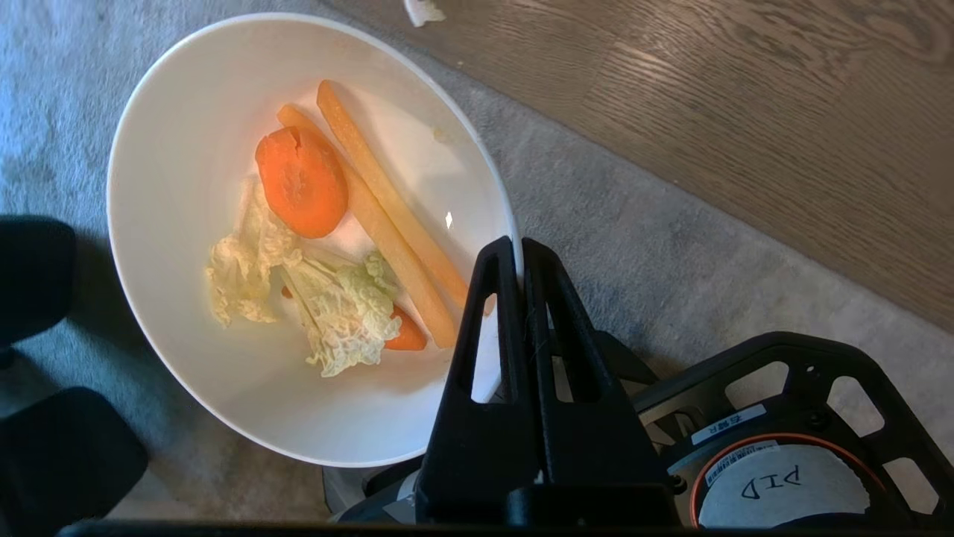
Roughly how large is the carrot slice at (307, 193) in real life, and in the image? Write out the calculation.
True size ≈ 3.4 cm
Endpoints: (283, 128), (322, 235)
Size in the image = √((322 - 283)² + (235 - 128)²) = 114 px
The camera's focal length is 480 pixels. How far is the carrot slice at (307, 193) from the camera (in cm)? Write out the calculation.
Distance = focal length × true size / size in the image = 480 × 3.4 / 114 = 14.3 cm
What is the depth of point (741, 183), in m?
0.695
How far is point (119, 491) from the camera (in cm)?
101.4
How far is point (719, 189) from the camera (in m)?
0.703
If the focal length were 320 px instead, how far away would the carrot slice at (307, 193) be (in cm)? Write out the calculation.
Distance = focal length × true size / size in the image = 320 × 3.4 / 114 = 9.5 cm
